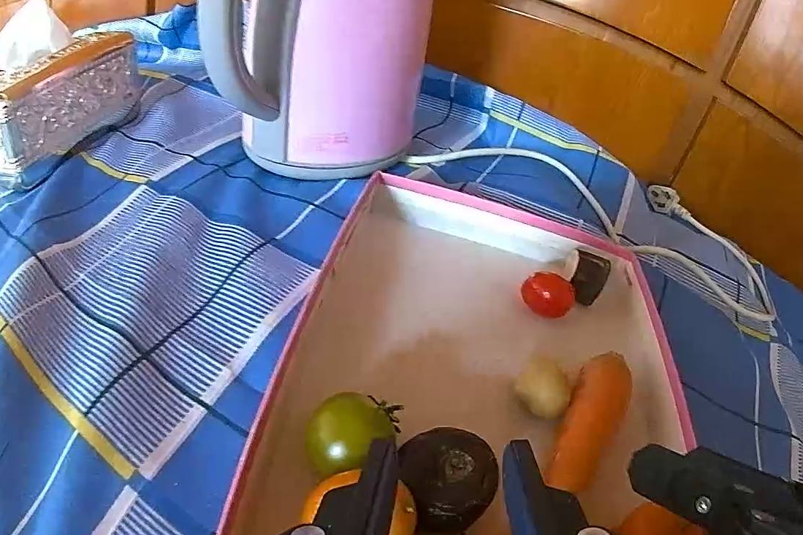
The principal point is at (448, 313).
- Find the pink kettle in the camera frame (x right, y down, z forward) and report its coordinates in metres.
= [-0.078, -0.198, 0.219]
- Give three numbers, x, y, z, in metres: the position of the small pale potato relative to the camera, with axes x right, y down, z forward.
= [0.045, 0.024, 0.207]
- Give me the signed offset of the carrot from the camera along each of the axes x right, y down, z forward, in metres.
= [0.066, 0.038, 0.195]
